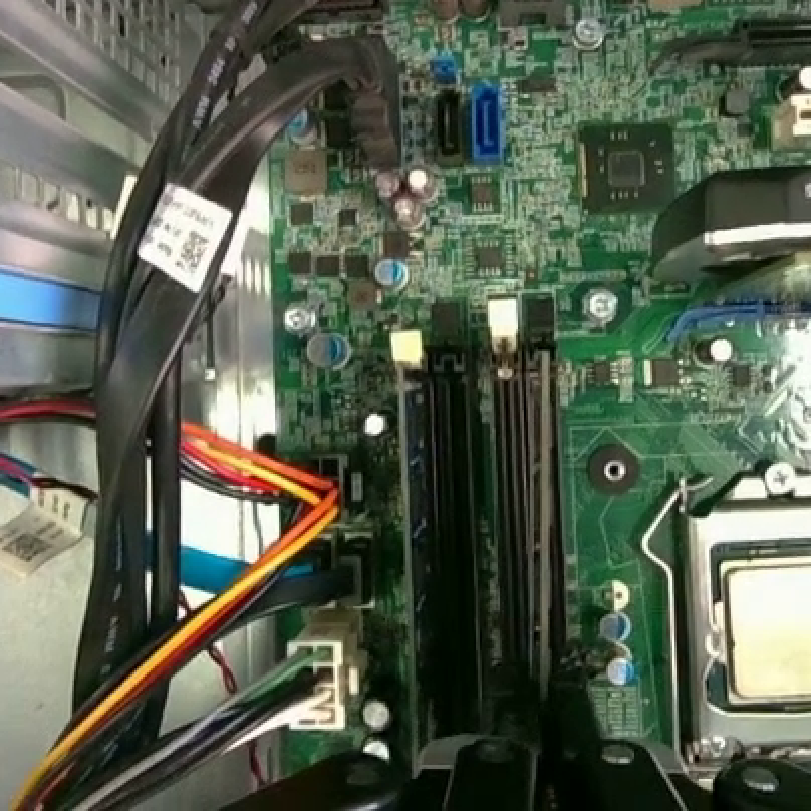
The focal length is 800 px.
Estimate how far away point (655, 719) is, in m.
0.18
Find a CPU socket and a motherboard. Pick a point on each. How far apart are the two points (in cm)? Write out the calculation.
CPU socket: at (787, 601), depth ~ 18.0 cm
Motherboard: at (695, 374), depth ~ 18.8 cm
Gap in the image plane ~ 5.5 cm
Depth gap = 18.8 - 18.0 = 0.8 cm
Straight-line distance = sqrt(gap in the image plane**2 + depth gap**2) = sqrt(5.5**2 + 0.8**2) = 5.6 cm
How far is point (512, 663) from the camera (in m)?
0.17
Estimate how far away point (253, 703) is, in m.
0.15
